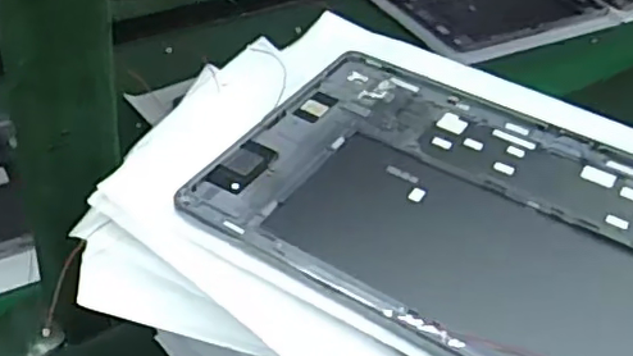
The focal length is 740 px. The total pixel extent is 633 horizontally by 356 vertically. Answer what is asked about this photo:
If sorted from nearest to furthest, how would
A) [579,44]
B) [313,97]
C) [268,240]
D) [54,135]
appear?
[268,240] → [54,135] → [313,97] → [579,44]

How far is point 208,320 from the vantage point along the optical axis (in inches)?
13.97

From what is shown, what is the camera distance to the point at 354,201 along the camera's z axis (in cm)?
36.0

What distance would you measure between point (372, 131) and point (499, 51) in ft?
1.735

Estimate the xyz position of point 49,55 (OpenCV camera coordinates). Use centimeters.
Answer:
(-12.8, -5.8, 35.0)

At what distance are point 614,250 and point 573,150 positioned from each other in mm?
68

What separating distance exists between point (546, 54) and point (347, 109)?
0.559 m

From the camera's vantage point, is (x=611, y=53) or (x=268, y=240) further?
(x=611, y=53)

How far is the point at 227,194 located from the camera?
353mm

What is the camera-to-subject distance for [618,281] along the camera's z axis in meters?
0.338

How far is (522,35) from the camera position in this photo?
915 mm

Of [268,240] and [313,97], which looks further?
[313,97]

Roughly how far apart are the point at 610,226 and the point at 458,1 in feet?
2.151

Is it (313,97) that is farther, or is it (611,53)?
(611,53)

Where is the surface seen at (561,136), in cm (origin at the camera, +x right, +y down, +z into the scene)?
(13.0, -2.2, 40.4)

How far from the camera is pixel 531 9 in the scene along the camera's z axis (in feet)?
3.177

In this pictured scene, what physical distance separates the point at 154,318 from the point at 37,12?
0.510 ft

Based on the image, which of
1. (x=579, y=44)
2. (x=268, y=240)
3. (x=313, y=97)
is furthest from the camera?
(x=579, y=44)

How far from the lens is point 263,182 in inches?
14.21

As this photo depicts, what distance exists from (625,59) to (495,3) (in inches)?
6.86

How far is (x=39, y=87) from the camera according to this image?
357 millimetres

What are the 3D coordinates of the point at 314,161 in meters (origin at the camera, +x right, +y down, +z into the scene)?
(-0.001, -0.008, 0.377)

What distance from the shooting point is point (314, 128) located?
0.400 meters
